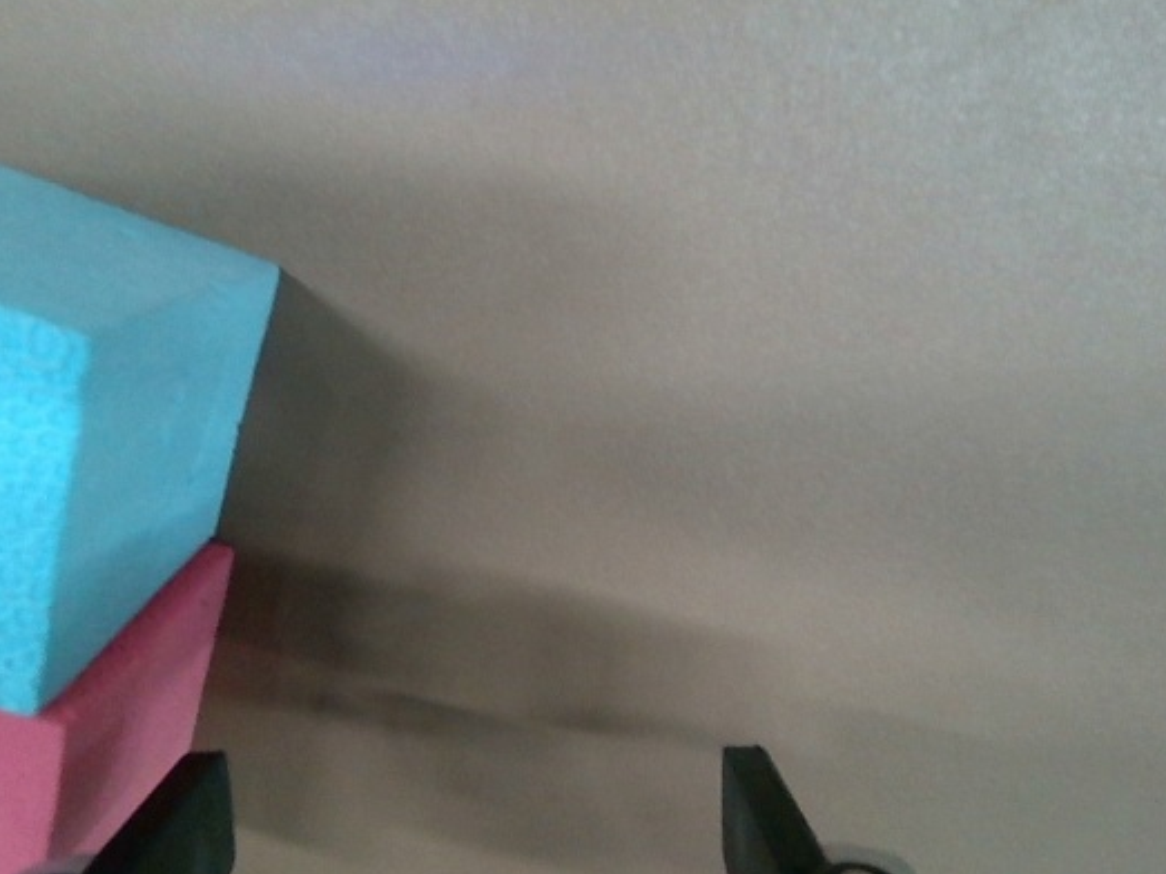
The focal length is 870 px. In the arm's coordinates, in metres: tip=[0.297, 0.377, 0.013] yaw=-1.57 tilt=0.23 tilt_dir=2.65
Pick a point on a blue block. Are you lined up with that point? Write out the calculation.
Blue block: pixel (18, 424)
Spot straight below the gripper: (494, 700)
Error right in the image ≈ -0.047 m
Error up in the image ≈ 0.079 m
Image right, in the arm's axes = (cos(yaw), sin(yaw)) = (cos(-1.57), sin(-1.57)) = (0.001, -1.000)
Image up, in the arm's axes = (-sin(yaw), cos(yaw)) = (1.000, 0.001)
Move = error right · image right + error up · image up = -0.047 · (0.001, -1.000) + 0.079 · (1.000, 0.001) = (0.079, 0.047) m
Target = tip + move = (0.297, 0.377) + (0.079, 0.047) = (0.376, 0.424) m
Length of the move = √(0.079² + 0.047²) = 0.092 m
Lined up (within 0.02 m)? 0.092 ≥ 0.02, so no
